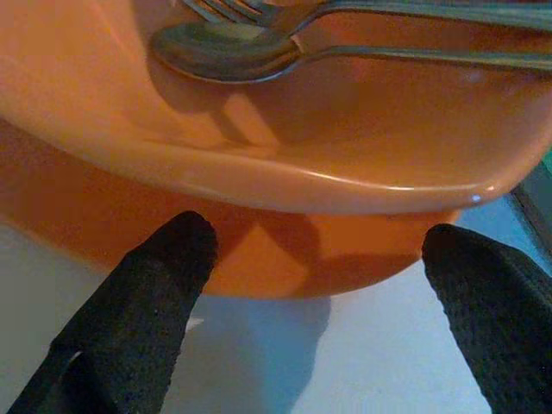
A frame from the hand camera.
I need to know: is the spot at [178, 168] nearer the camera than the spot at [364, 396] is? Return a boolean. True
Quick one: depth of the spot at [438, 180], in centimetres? 7.8cm.
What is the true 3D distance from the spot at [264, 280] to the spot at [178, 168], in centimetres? 5.6cm.
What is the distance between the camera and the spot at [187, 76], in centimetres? 12.5cm.
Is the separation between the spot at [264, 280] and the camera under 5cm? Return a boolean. False
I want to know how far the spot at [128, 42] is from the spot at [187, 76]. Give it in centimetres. 2.2cm.
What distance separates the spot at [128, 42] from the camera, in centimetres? 11.8cm.
